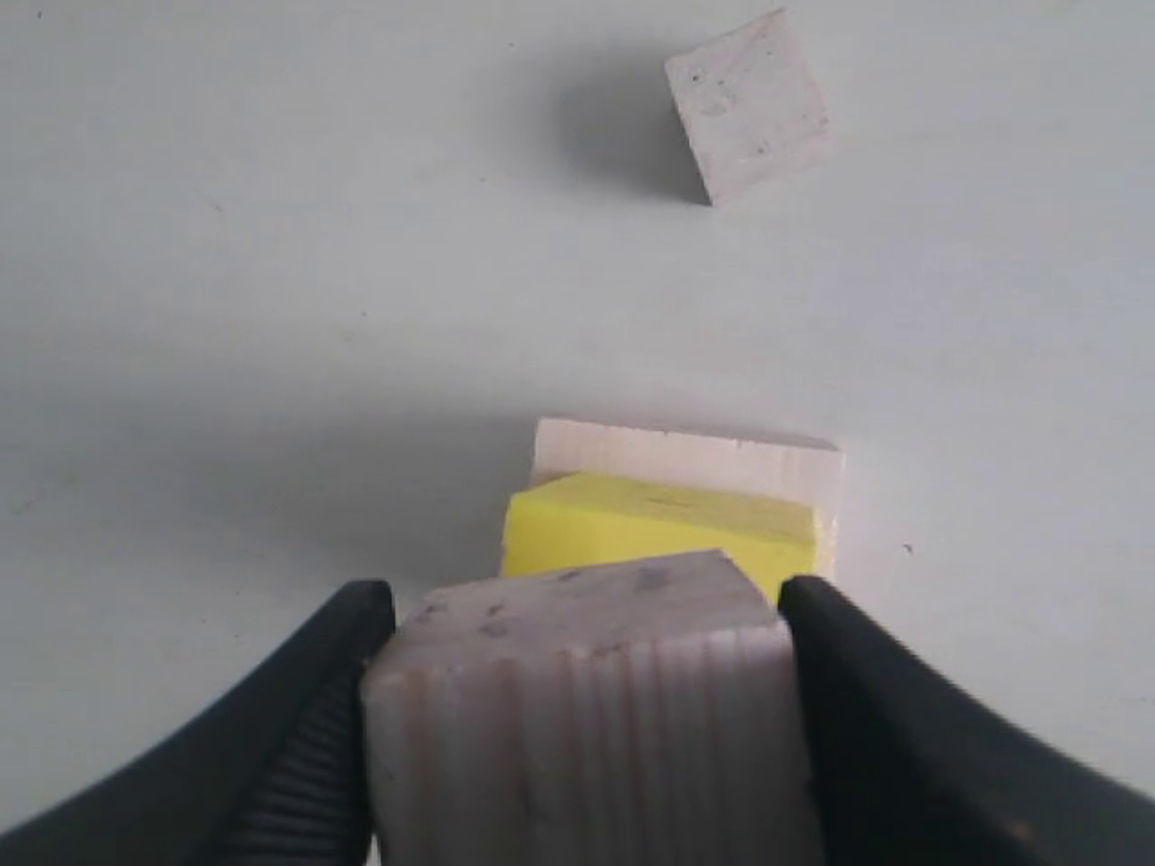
For which would a laser rangefinder at the camera measure a longer light flight time: the yellow cube at x=583, y=518 or the smallest cube at x=748, y=98? the smallest cube
If the camera focused exactly on the smallest cube at x=748, y=98, would the yellow cube at x=583, y=518 be blurred because it lies behind the focus or in front of the focus? in front of the focus
If pixels are streamed from the bottom row upward, does the smallest cube at x=748, y=98 arrive after the yellow cube at x=583, y=518? yes
